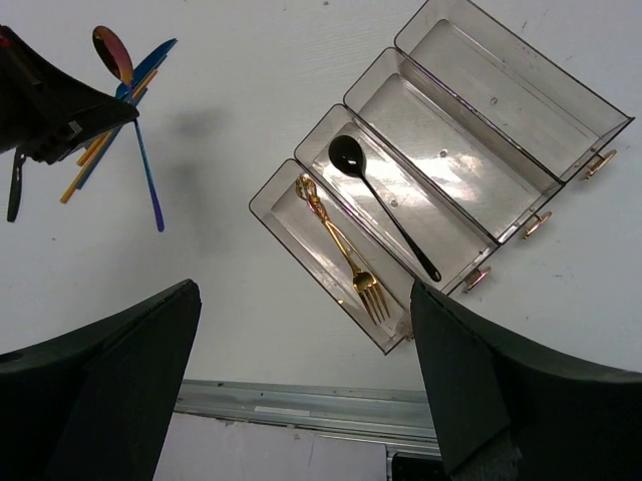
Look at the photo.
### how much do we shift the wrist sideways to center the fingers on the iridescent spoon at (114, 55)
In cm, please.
left by 20.0

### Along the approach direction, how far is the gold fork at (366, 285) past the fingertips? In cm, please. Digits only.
17.9

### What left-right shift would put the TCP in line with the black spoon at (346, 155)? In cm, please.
right by 3.5

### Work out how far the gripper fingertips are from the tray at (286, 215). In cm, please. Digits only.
36.1

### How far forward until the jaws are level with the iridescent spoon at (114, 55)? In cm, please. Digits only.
30.6

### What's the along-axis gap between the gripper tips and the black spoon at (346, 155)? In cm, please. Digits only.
30.7

